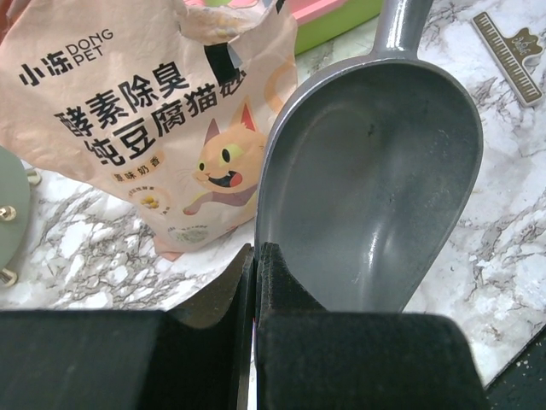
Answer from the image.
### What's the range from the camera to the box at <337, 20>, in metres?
0.438 m

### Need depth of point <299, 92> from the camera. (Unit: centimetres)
12.7 cm

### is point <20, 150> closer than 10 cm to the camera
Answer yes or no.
no

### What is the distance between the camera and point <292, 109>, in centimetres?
12.5 cm

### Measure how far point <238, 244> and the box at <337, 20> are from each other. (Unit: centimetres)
32.0 cm

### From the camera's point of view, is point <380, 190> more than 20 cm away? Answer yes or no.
no

